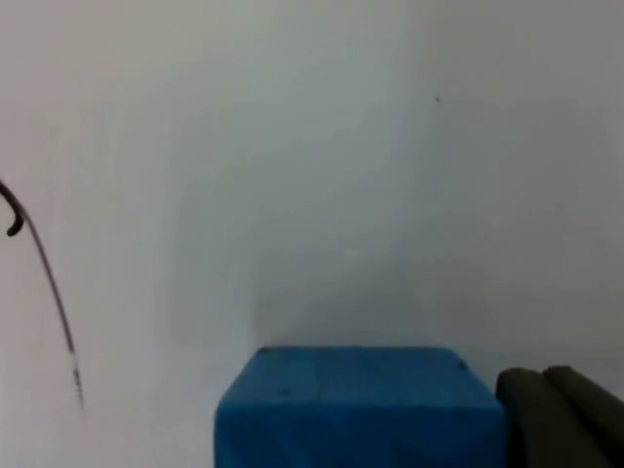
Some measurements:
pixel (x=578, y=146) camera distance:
6 inches.
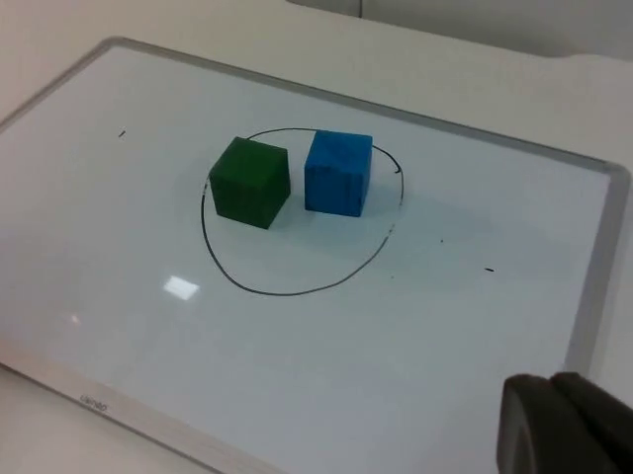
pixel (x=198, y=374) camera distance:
17 inches.
